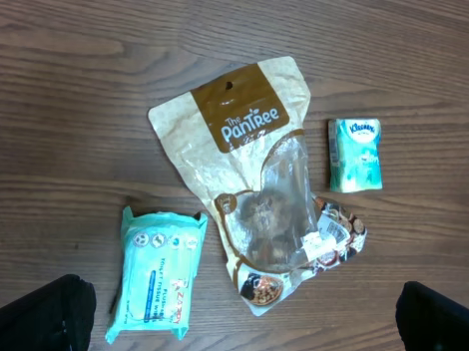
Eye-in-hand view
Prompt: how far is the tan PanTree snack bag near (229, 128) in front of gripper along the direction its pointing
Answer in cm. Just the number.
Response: 20.6

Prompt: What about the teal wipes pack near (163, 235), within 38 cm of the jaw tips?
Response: yep

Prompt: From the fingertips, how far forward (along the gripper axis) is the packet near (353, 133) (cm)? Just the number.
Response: 24.0

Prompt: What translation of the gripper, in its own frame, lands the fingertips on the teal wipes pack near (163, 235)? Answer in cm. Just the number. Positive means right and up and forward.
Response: (-7.2, -10.2, +17.0)

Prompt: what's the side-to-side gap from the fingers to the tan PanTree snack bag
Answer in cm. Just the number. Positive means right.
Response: -1.2

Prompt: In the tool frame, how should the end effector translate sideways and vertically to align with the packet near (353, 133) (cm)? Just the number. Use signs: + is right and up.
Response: (+11.1, -2.8)

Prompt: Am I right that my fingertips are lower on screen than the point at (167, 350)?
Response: nope

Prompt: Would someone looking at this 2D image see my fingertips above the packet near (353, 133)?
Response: nope

